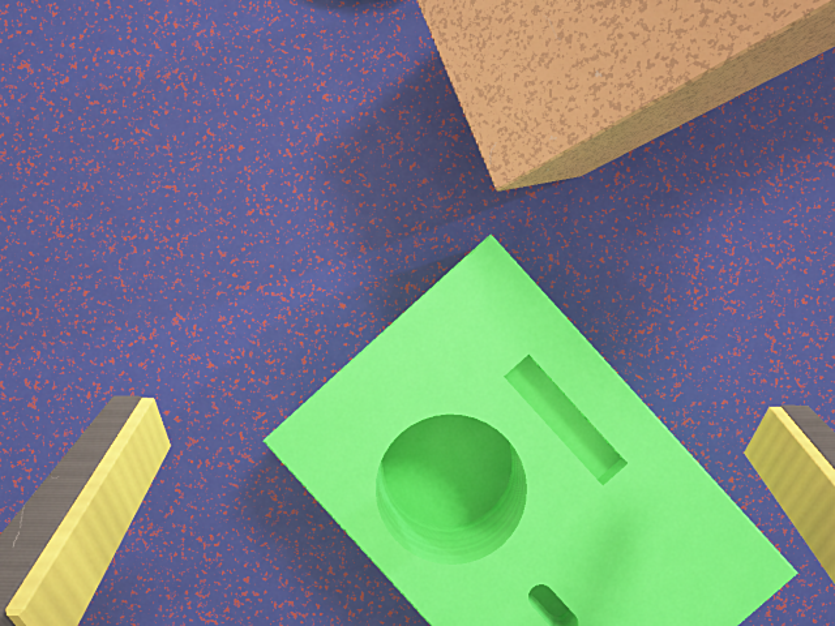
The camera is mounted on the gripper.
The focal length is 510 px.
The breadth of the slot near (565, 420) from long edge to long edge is 0.8 cm.
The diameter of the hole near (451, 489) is 3.5 cm.
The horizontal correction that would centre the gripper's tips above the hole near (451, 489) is 2.2 cm.
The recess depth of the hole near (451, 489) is 2.1 cm.
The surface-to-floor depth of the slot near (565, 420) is 0.4 cm.
